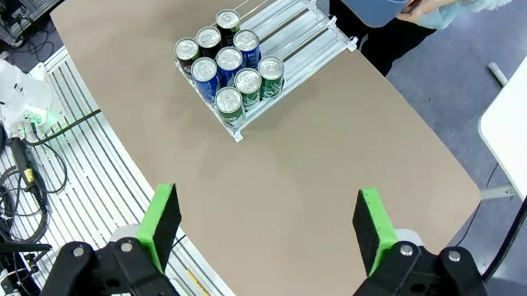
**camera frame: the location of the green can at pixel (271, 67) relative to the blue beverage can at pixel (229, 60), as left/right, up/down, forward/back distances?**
8 cm to the right / 2 cm down / 0 cm back

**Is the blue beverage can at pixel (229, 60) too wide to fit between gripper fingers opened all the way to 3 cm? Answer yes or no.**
yes

